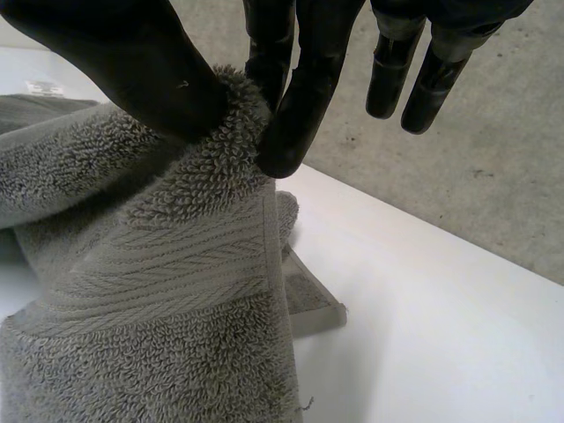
Distance of pixel (421,143) relative to pixel (194,40)?
A. 10.6cm
B. 22.4cm
C. 47.3cm
D. 5.0cm
Answer:
C
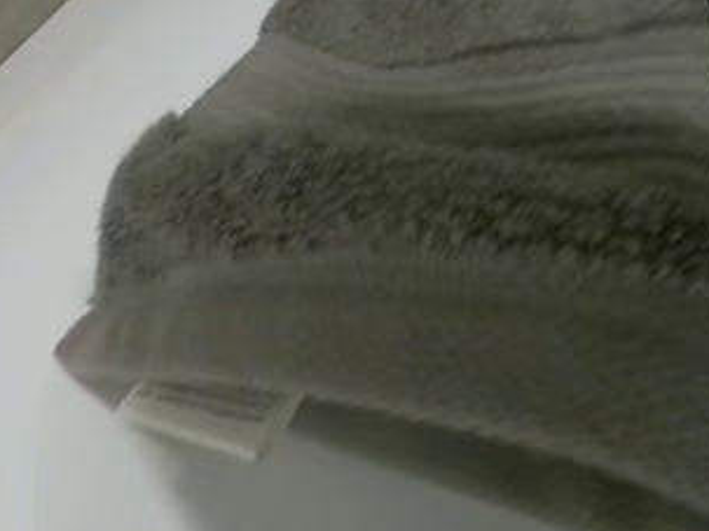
Distance of pixel (12,338) relative to pixel (73,26)?
A. 56.5cm
B. 29.5cm
Answer:
B
